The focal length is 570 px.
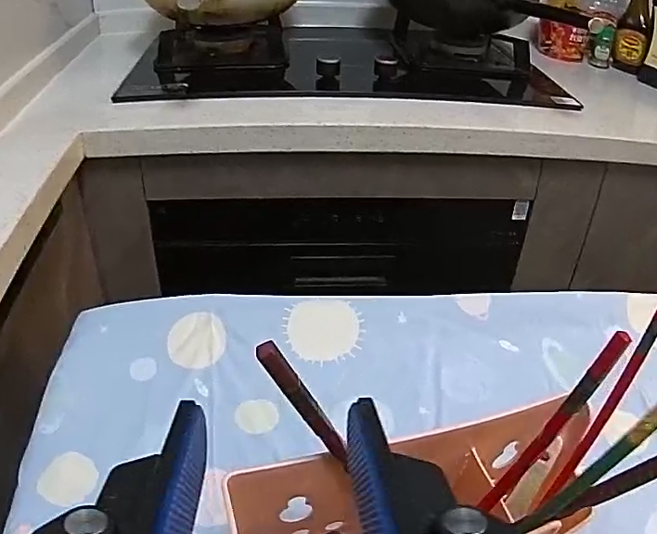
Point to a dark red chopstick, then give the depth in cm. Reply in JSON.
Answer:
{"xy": [299, 406], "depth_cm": 21.2}

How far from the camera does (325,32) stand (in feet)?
3.681

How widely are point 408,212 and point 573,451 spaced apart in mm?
600

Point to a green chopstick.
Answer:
[650, 420]

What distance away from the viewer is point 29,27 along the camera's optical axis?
2.616 feet

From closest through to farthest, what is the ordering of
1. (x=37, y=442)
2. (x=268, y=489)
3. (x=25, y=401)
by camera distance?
1. (x=268, y=489)
2. (x=37, y=442)
3. (x=25, y=401)

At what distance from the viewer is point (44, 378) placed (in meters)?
0.597

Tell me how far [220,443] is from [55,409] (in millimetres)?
140

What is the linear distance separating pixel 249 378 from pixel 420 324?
0.510 feet

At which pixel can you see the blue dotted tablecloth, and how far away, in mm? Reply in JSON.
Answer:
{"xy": [459, 332], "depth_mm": 497}

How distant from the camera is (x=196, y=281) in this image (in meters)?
0.900

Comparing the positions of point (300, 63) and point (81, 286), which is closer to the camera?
point (81, 286)

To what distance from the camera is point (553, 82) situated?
3.097ft

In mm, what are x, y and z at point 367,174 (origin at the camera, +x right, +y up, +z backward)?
(57, 131, -803)

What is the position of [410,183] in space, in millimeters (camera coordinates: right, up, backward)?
(120, 121, -817)

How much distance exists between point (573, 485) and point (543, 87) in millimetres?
859

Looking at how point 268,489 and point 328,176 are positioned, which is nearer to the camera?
point 268,489

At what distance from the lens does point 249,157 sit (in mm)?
769

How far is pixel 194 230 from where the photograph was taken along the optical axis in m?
0.838

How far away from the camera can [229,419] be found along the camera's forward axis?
420mm
